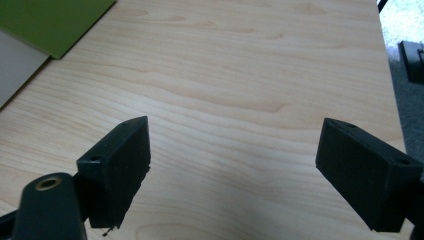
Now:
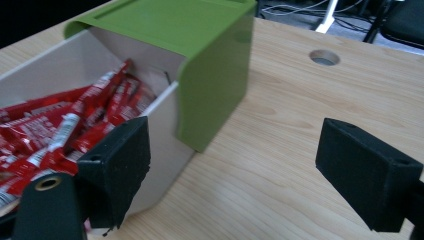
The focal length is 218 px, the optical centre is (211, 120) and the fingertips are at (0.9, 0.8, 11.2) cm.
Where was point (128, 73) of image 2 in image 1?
out of view
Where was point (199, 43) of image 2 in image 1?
out of view
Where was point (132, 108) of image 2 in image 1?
out of view
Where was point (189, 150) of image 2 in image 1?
[41, 56]
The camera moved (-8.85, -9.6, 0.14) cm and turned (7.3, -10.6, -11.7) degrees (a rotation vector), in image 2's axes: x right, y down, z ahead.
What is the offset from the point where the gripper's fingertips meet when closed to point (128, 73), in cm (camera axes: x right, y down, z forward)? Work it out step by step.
Match in image 1: out of view, so can't triangulate
Depth ≈ 26.2 cm
Right of the camera = (x - centre x) · depth / focal length = (128 - 211) · 26.2 / 218 = -10.0 cm
Down from the camera = (y - centre y) · depth / focal length = (73 - 120) · 26.2 / 218 = -5.6 cm
From the fingertips = (right, down, depth) - fingertips = (-10.0, -5.6, 26.2) - (0.9, 0.8, 11.2) = (-10.9, -6.4, 15.0) cm
Between the fingers? no
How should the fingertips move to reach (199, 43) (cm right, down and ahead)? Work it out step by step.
Match in image 1: out of view, so can't triangulate
Depth ≈ 16.8 cm
Right of the camera = (x - centre x) · depth / focal length = (199 - 211) · 16.8 / 218 = -0.9 cm
Down from the camera = (y - centre y) · depth / focal length = (43 - 120) · 16.8 / 218 = -5.9 cm
From the fingertips = (right, down, depth) - fingertips = (-0.9, -5.9, 16.8) - (0.9, 0.8, 11.2) = (-1.8, -6.7, 5.6) cm
Between the fingers? no
